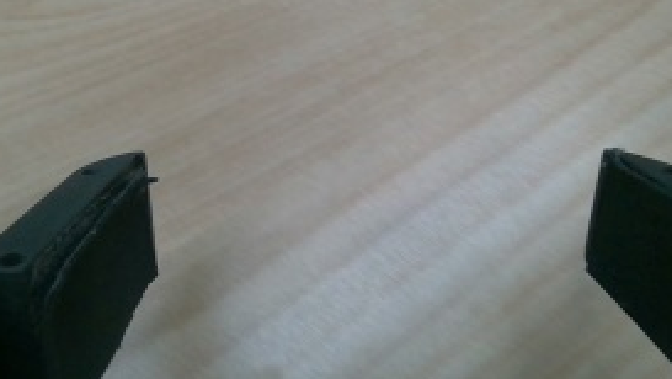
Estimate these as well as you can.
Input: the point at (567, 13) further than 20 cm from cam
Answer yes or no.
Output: No.
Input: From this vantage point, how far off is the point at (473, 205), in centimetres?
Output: Its depth is about 12.7 cm.
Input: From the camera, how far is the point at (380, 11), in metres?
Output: The depth is 0.150 m.
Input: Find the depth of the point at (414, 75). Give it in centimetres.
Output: I'd say 14.2 cm.
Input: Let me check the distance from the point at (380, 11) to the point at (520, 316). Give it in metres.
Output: Best guess: 0.089 m.
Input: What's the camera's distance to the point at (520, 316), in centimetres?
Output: Its depth is about 11.7 cm.
